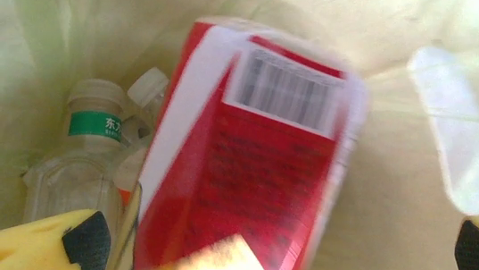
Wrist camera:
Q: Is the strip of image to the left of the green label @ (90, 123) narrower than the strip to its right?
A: Yes.
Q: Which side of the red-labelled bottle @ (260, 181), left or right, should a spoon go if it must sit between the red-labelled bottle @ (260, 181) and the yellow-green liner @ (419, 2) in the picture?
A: Right.
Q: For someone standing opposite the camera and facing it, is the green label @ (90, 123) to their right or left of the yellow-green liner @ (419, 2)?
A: Right.
